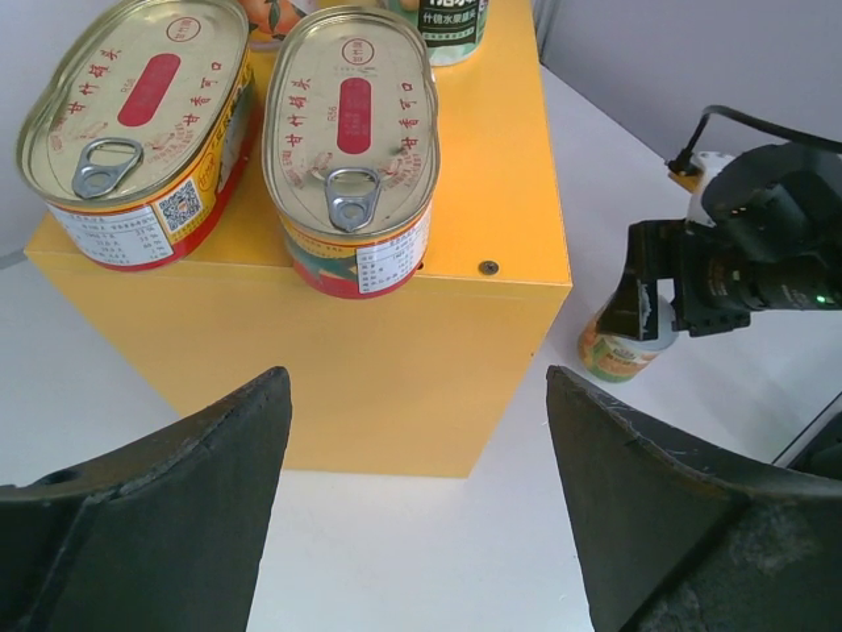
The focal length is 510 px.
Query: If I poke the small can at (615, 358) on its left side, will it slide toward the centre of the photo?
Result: no
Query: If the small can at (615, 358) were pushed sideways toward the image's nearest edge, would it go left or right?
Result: right
